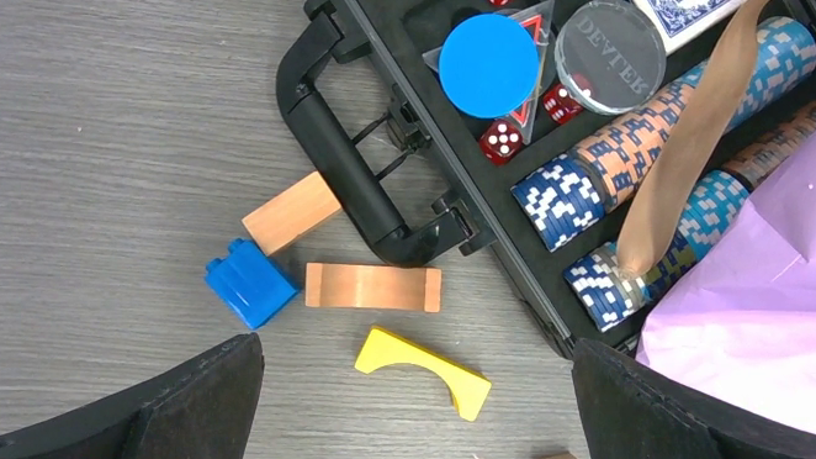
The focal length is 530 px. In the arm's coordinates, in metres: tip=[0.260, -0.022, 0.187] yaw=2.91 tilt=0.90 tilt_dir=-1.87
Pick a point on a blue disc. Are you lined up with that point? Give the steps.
Blue disc: at (488, 56)
Spot straight below the gripper: (392, 317)
Error right in the picture: about 0.045 m
Error up in the picture: about 0.132 m
Picture right, in the arm's axes = (cos(yaw), sin(yaw)) = (cos(2.91), sin(2.91)) = (-0.973, 0.230)
Picture up, in the arm's axes = (-sin(yaw), cos(yaw)) = (-0.230, -0.973)
Move = error right * picture right + error up * picture up = 0.045 * (-0.973, 0.230) + 0.132 * (-0.230, -0.973) = (-0.074, -0.118) m
New position = tip + move = (0.260, -0.022) + (-0.074, -0.118) = (0.186, -0.140) m
Distance to move = sqrt((-0.074)^2 + (-0.118)^2) = 0.139 m
Lined up (within 0.02 m)? 0.139 >= 0.02, so no
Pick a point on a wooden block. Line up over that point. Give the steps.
Wooden block: at (343, 285)
Spot straight below the gripper: (392, 317)
Error right in the picture: about -0.029 m
Error up in the picture: about 0.019 m
Picture right, in the arm's axes = (cos(yaw), sin(yaw)) = (cos(2.91), sin(2.91)) = (-0.973, 0.230)
Picture up, in the arm's axes = (-sin(yaw), cos(yaw)) = (-0.230, -0.973)
Move = error right * picture right + error up * picture up = -0.029 * (-0.973, 0.230) + 0.019 * (-0.230, -0.973) = (0.024, -0.025) m
New position = tip + move = (0.260, -0.022) + (0.024, -0.025) = (0.284, -0.047) m
Distance to move = sqrt(0.024^2 + (-0.025)^2) = 0.035 m
Lined up before moving (within 0.02 m)? 0.035 >= 0.02, so no
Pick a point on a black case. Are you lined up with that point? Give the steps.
Black case: at (369, 25)
Spot straight below the gripper: (392, 317)
Error right in the picture: about -0.015 m
Error up in the picture: about 0.149 m
Picture right, in the arm's axes = (cos(yaw), sin(yaw)) = (cos(2.91), sin(2.91)) = (-0.973, 0.230)
Picture up, in the arm's axes = (-sin(yaw), cos(yaw)) = (-0.230, -0.973)
Move = error right * picture right + error up * picture up = -0.015 * (-0.973, 0.230) + 0.149 * (-0.230, -0.973) = (-0.020, -0.148) m
New position = tip + move = (0.260, -0.022) + (-0.020, -0.148) = (0.240, -0.170) m
Distance to move = sqrt((-0.020)^2 + (-0.148)^2) = 0.149 m
Lined up (within 0.02 m)? 0.149 >= 0.02, so no
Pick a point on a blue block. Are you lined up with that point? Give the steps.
Blue block: at (245, 278)
Spot straight below the gripper: (392, 317)
Error right in the picture: about -0.080 m
Error up in the picture: about 0.022 m
Picture right, in the arm's axes = (cos(yaw), sin(yaw)) = (cos(2.91), sin(2.91)) = (-0.973, 0.230)
Picture up, in the arm's axes = (-sin(yaw), cos(yaw)) = (-0.230, -0.973)
Move = error right * picture right + error up * picture up = -0.080 * (-0.973, 0.230) + 0.022 * (-0.230, -0.973) = (0.073, -0.040) m
New position = tip + move = (0.260, -0.022) + (0.073, -0.040) = (0.333, -0.062) m
Distance to move = sqrt(0.073^2 + (-0.040)^2) = 0.083 m
Lined up (within 0.02 m)? 0.083 >= 0.02, so no
